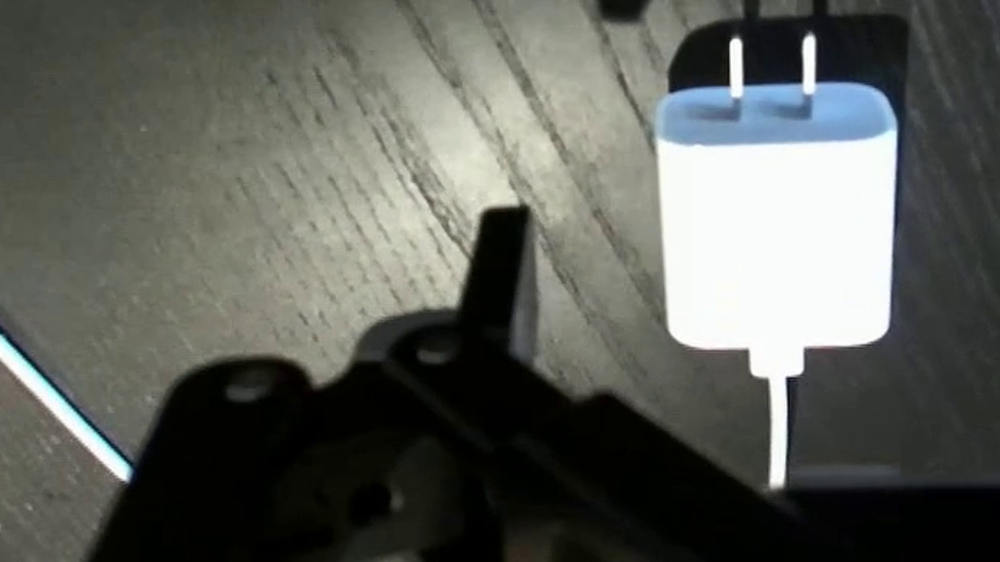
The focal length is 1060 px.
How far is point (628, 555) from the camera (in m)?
0.081
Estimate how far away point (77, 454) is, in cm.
25.9
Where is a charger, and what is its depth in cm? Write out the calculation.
Position in the image: (774, 152)
Edge pixels: (665, 265), (891, 254)
Apparent size = √((891 − 665)² + (265 − 254)²) = 226 px
True size ≈ 4.3 cm
Distance = focal length × true size ÷ apparent size = 1060 × 4.3 ÷ 226 = 20.2 cm
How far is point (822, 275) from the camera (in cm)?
20.1
